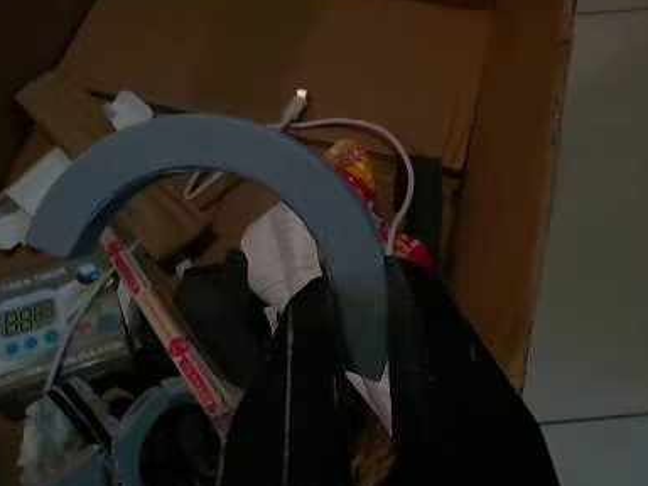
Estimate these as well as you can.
Q1. Estimate the true distance between the surface at (333, 292) and the surface at (21, 380). Report lengths in centimeters. A rough figure will do. Format: JSON
A1. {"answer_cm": 29}

Q2. What's the camera's distance to the surface at (81, 132)? Report lengths in centimeters. A rough figure will do. Format: JSON
A2. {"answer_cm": 39}

Q3. Which object, the surface at (151, 147) or the surface at (21, 380), has more distance to the camera? Format: JSON
A3. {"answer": "surface at (21, 380)"}

Q4. From the camera's point of view, is the surface at (400, 370) or the surface at (39, 414) farther away? Format: JSON
A4. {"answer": "surface at (39, 414)"}

